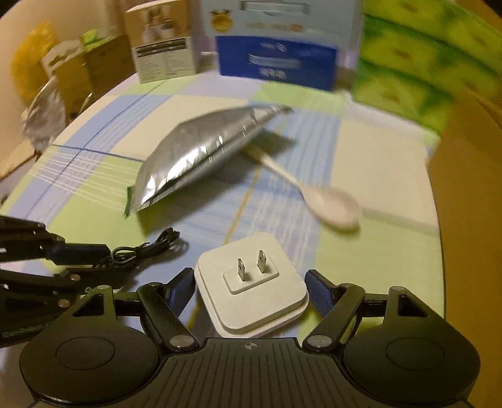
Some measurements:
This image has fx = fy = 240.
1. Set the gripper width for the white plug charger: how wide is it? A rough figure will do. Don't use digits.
Two inches.
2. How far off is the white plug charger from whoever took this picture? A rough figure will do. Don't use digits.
Five inches.
